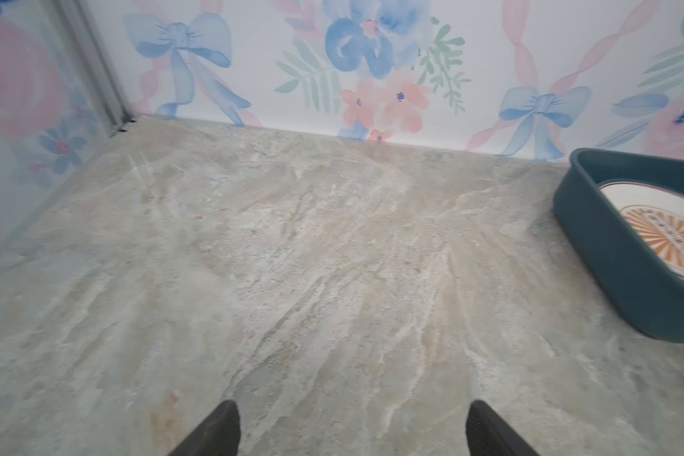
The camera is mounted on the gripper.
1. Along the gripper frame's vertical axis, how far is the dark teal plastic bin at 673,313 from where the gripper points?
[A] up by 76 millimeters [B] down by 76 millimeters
[B]
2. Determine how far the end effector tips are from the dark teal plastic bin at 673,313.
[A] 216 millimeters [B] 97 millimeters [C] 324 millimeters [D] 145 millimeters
[C]
